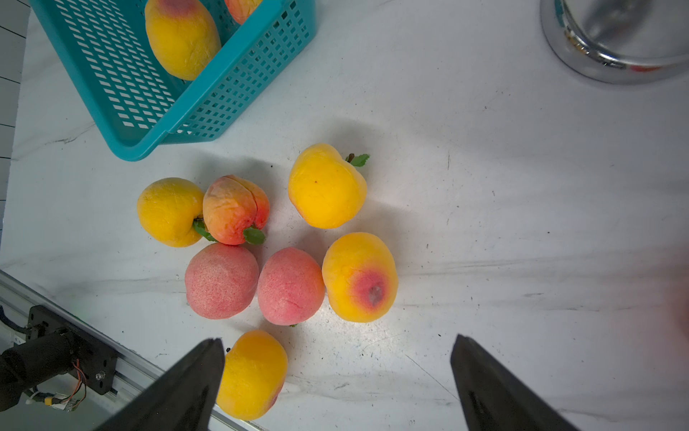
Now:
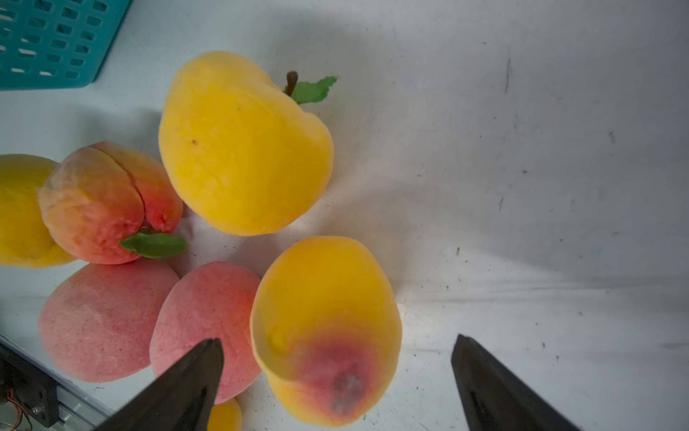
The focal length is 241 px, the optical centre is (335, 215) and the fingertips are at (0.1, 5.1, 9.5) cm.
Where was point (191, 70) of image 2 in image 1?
[314, 152]
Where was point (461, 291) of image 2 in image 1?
[429, 268]
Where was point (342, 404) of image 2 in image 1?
[372, 302]
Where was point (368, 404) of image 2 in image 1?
[383, 306]
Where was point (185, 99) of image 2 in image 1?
[313, 163]
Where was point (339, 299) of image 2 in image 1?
[372, 255]
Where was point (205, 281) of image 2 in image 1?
[292, 253]
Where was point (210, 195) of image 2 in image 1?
[318, 204]
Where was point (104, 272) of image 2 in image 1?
[225, 248]
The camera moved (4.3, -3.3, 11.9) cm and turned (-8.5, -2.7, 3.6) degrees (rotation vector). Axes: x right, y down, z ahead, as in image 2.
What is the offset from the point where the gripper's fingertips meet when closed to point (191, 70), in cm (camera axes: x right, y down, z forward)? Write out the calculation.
In image 1: (314, 152)
Lens distortion: small
Corrected for the turn = (314, 152) rotated by (8.5, 2.7, -3.6) degrees = (319, 113)
Shift in x = 319 - 191 = 128 px
Pixels from centre = 319 - 335 = -16 px
Depth = (focal length × move right - pixels from centre × move ahead) / shift = (241 × 4.3 - (-16) × 11.9) / 128 = (1036.3 - (-190.4)) / 128 = 1226.7 / 128 = 9.6 cm
Right of the camera ≈ -5.7 cm
Down from the camera ≈ -5.4 cm
From the fingertips = (right, down, depth) - fingertips = (-5.7, -5.4, 9.6) - (0.1, 5.1, 9.5) = (-5.8, -10.5, 0.1) cm
Between the fingers? no
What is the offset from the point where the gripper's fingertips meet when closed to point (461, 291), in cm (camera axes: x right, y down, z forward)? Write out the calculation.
In image 1: (429, 268)
Lens distortion: small
Corrected for the turn = (429, 268) rotated by (8.5, 2.7, -3.6) degrees = (442, 226)
Shift in y = 226 - 291 = -65 px
Pixels from centre = 226 - 215 = 11 px
Depth = (focal length × move down - pixels from centre × move ahead) / shift = (241 × (-3.3) - 11 × 11.9) / (-65) = (-795.3 - 130.9) / (-65) = -926.2 / (-65) = 14.2 cm
Right of the camera ≈ 7.4 cm
Down from the camera ≈ 4.2 cm
From the fingertips = (right, down, depth) - fingertips = (7.4, 4.2, 14.2) - (0.1, 5.1, 9.5) = (7.3, -0.9, 4.7) cm
Between the fingers? no
